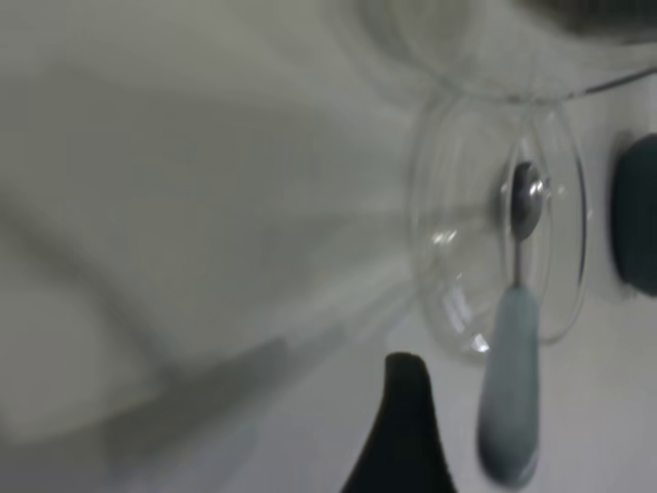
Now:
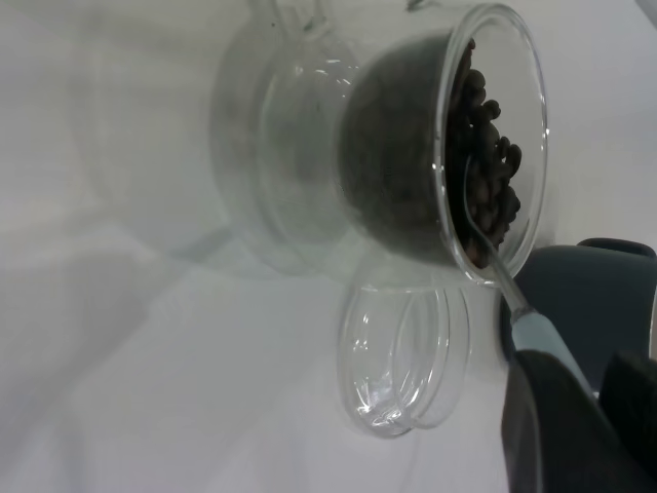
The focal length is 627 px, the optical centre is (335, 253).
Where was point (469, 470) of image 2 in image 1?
[594, 406]
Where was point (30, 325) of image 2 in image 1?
[15, 78]
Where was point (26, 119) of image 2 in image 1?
out of view
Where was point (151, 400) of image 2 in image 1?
[221, 249]
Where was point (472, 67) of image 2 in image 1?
out of view
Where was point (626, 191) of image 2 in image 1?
out of view
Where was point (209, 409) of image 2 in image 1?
[303, 278]
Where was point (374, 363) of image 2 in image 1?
[492, 250]
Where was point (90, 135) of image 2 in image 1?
out of view
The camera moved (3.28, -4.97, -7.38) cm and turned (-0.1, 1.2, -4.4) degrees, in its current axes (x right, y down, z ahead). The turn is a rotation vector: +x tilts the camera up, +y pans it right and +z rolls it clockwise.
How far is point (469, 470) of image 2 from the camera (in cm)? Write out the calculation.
Same point in image 1: (594, 406)
Lens distortion: small
With the camera's turn undone = (594, 406) rotated by (0.1, -1.2, 4.4) degrees = (566, 422)
Parallax in x = 566 - 469 = 97 px
Pixels from centre = 566 - 335 = 231 px
Depth = (focal length × move right - pixels from centre × move ahead) / parallax = (627 × 3.28 - 231 × (-7.38)) / 97 = (2056.56 - (-1704.78)) / 97 = 3761.34 / 97 = 38.8 cm
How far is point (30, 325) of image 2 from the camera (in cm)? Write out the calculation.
Same point in image 1: (15, 78)
Lens distortion: small
With the camera's turn undone = (15, 78) rotated by (0.1, -1.2, 4.4) degrees = (13, 50)
Parallax in y = 50 - 325 = -275 px
Pixels from centre = 50 - 253 = -203 px
Depth = (focal length × move down - pixels from centre × move ahead) / parallax = (627 × (-4.97) - (-203) × (-7.38)) / (-275) = (-3116.19 - 1498.14) / (-275) = -4614.33 / (-275) = 16.8 cm
